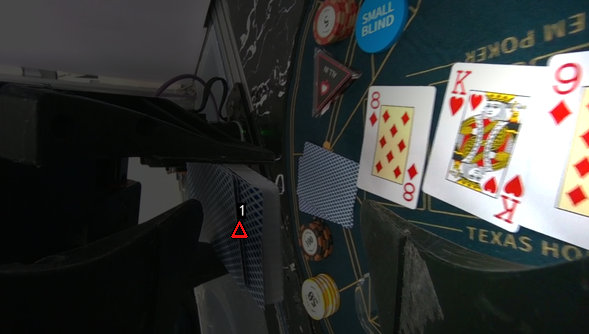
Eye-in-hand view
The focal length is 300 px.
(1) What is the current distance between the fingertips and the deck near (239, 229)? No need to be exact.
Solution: About 22 millimetres
